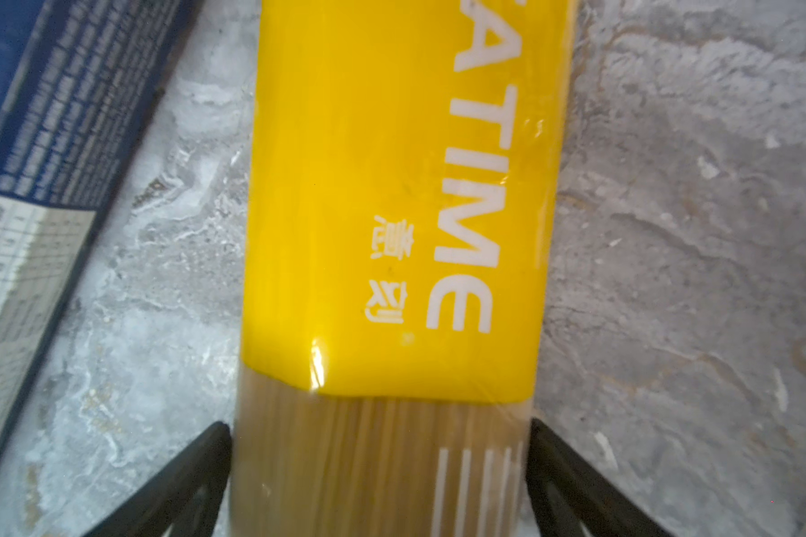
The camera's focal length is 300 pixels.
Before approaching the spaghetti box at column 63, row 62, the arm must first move 70 millimeters left and 95 millimeters up.
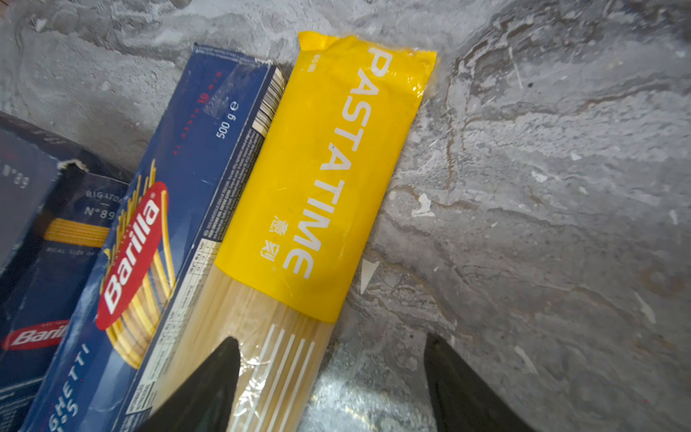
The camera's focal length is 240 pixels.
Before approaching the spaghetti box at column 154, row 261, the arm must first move 95 millimeters left and 4 millimeters up.
